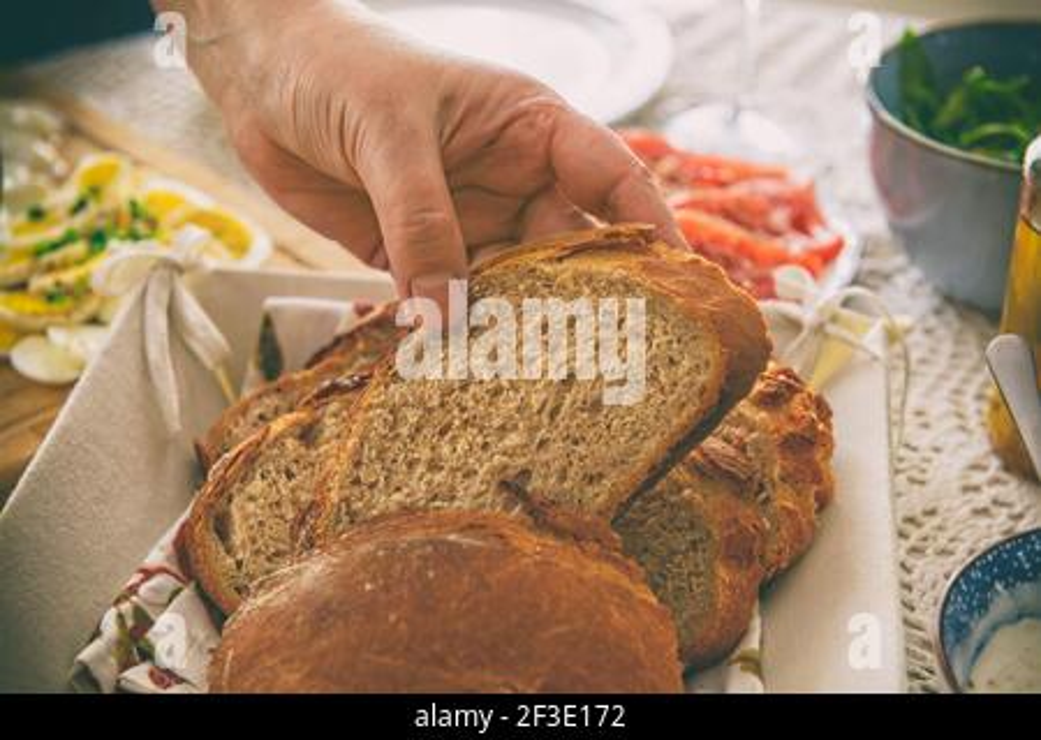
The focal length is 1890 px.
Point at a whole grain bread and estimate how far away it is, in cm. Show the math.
Pixel: (449, 613)
Opposite edges: (227, 623), (667, 613)
Size in the image = √((667 - 227)² + (623 - 613)²) = 440 px
Physical size ≈ 13.0 cm
Distance = focal length · physical size / size in the image = 1890 · 13.0 / 440 = 55.8 cm
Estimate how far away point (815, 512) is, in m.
0.638
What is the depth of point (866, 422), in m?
0.674
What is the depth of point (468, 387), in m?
0.627
